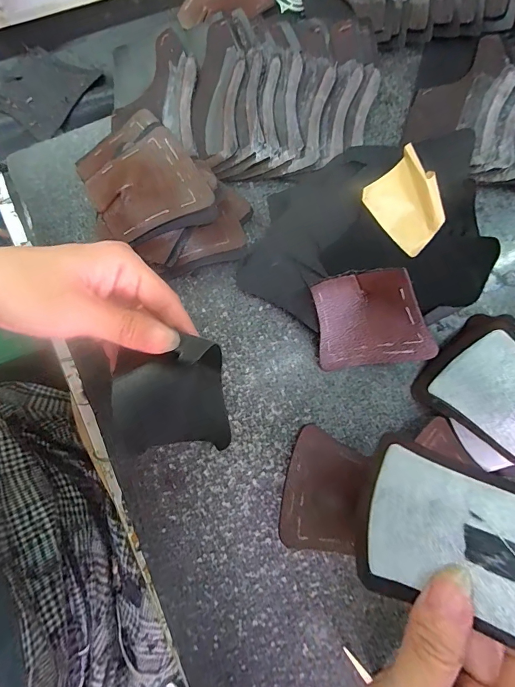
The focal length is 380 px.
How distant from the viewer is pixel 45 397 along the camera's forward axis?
38.3 cm

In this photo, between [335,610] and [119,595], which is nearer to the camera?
[335,610]

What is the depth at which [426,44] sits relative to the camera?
13.02 inches

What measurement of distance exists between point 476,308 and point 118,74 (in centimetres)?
36.8

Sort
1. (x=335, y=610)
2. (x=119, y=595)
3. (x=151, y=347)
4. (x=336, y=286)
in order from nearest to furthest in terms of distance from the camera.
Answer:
1. (x=151, y=347)
2. (x=336, y=286)
3. (x=335, y=610)
4. (x=119, y=595)

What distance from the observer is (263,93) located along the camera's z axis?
0.992 ft

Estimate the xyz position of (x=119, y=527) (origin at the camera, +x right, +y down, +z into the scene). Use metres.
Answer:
(-0.127, 0.165, 0.351)

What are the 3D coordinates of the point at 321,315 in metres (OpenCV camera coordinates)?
(0.045, -0.022, 0.281)

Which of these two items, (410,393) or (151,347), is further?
(410,393)

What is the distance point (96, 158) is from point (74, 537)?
326mm

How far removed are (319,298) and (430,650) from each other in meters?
0.185

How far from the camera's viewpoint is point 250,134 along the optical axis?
296mm

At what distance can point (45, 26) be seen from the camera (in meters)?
0.318

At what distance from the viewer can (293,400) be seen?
11.80 inches

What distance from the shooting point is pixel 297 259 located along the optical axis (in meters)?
0.288

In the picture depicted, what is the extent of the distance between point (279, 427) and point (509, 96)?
0.341 meters

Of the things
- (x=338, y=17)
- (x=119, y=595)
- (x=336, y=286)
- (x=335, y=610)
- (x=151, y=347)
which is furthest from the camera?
(x=119, y=595)

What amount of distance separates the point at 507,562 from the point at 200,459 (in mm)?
185

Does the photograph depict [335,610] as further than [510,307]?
No

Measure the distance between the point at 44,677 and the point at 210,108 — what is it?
0.417m

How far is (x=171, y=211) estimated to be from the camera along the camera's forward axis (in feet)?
0.856

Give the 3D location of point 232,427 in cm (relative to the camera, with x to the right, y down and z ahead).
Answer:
(-2.1, 6.1, 29.4)

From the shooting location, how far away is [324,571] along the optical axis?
29.4 cm
